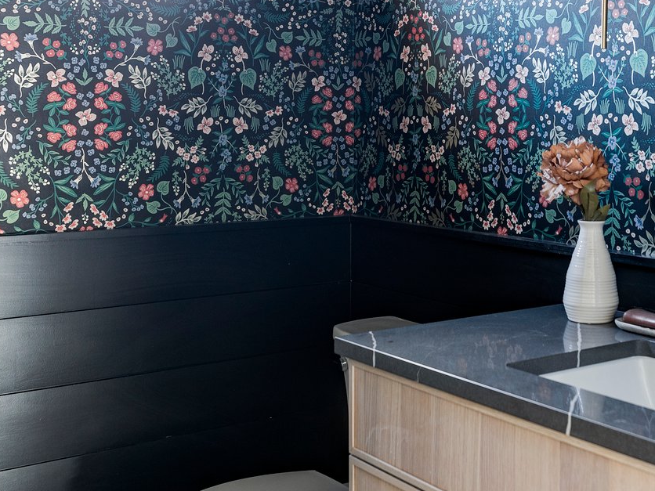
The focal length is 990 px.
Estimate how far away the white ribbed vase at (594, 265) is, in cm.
191.4
